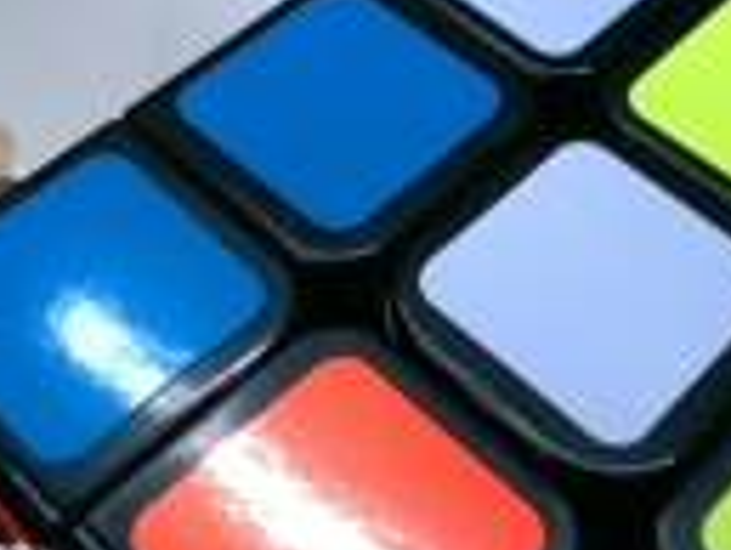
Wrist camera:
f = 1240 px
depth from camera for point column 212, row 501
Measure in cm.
around 6.7 cm
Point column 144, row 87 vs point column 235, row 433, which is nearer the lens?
point column 235, row 433
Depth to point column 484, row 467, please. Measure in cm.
around 6.7 cm
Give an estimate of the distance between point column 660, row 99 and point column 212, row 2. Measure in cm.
around 13.4 cm
